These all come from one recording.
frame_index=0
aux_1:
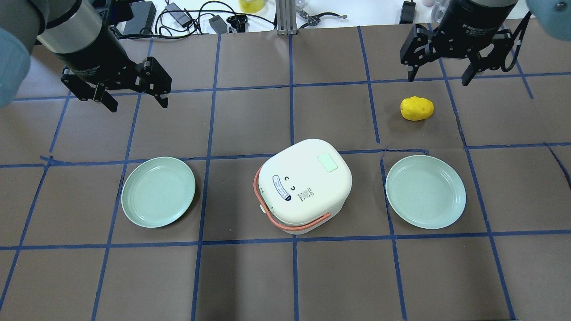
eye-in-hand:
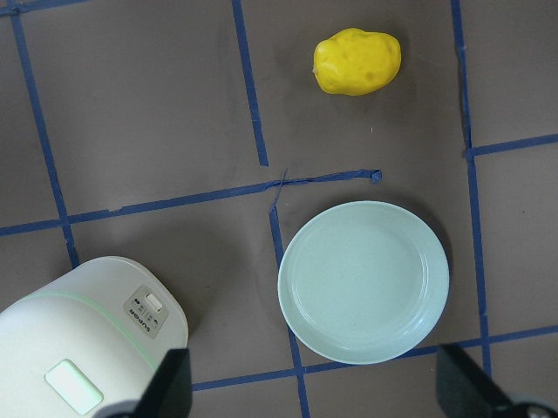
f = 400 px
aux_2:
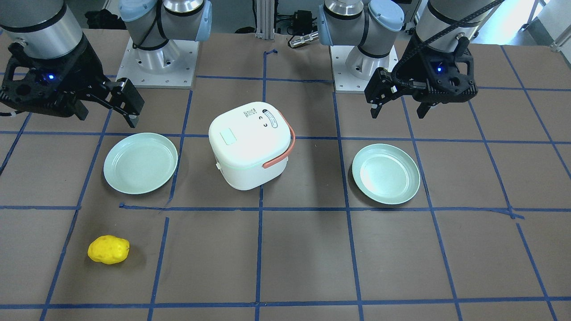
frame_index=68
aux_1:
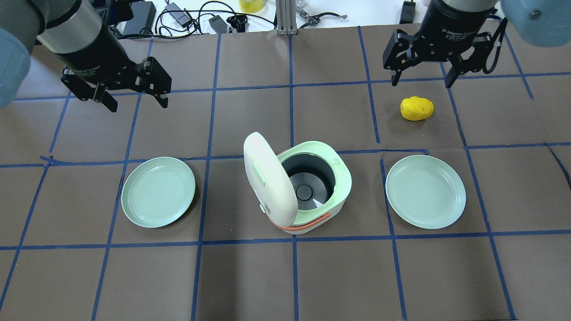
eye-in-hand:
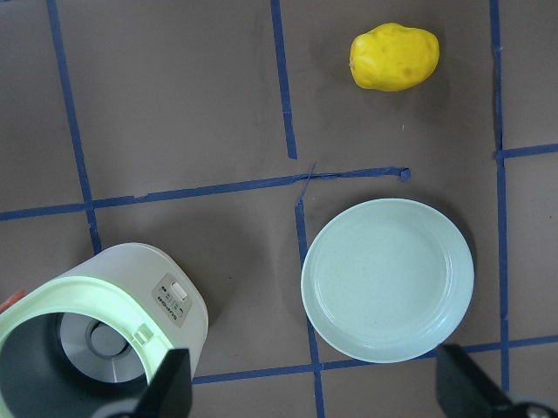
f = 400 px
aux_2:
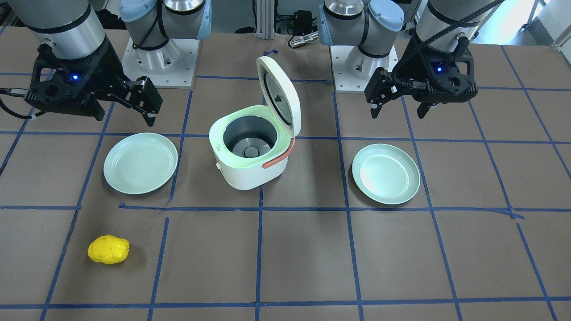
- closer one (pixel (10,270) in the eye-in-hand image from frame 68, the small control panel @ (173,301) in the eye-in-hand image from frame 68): The small control panel @ (173,301) in the eye-in-hand image from frame 68.
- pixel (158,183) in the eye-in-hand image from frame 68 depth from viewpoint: 46.9 cm.
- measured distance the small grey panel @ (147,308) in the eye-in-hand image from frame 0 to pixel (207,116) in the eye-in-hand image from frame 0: 21.8 cm.
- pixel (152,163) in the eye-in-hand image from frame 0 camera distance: 46.6 cm.
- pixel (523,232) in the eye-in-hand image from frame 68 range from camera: 48.1 cm.
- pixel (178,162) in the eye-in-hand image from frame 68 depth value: 46.5 cm.
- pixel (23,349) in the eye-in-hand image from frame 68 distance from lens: 38.5 cm.
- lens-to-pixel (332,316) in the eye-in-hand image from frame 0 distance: 49.4 cm.
